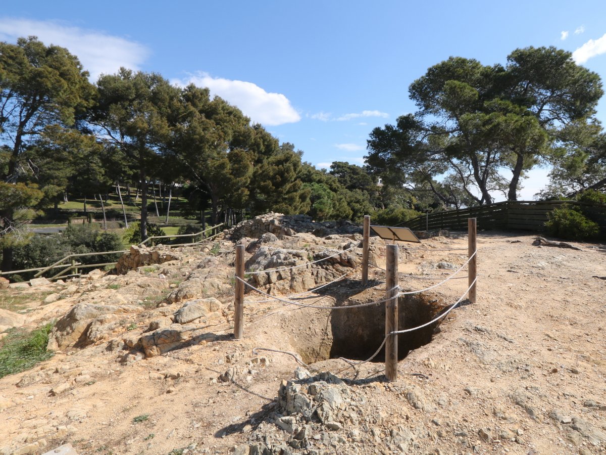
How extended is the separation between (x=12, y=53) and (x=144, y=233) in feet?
32.9

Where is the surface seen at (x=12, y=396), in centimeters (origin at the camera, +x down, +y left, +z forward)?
(210, 361, 443)

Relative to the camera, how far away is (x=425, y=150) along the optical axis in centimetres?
1811

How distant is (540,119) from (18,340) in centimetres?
2196

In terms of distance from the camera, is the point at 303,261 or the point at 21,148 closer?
the point at 303,261

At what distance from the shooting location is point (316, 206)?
31.0 meters

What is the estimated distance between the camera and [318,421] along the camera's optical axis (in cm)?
316

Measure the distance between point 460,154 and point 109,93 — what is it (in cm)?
2049

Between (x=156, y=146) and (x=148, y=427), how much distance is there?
20538 millimetres

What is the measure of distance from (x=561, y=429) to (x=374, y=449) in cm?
179

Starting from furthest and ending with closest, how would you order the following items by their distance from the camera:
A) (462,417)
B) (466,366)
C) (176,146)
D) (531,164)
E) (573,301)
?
(176,146)
(531,164)
(573,301)
(466,366)
(462,417)

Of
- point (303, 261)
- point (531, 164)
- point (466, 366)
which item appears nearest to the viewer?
point (466, 366)

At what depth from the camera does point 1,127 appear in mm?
15086

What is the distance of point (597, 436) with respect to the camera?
3170mm

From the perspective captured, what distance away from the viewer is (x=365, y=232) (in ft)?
22.3

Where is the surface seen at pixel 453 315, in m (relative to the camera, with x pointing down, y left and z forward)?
(1.40, -2.41, 5.69)

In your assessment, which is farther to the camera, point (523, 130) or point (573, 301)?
point (523, 130)

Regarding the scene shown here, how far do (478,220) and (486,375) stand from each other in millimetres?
13238

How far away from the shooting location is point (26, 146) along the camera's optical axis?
1616 centimetres

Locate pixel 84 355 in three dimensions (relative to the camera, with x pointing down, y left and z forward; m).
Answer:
(1.98, 3.38, 5.52)

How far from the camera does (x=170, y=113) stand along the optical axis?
2281 cm

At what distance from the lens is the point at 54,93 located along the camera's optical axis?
1600cm

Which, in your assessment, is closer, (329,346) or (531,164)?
(329,346)
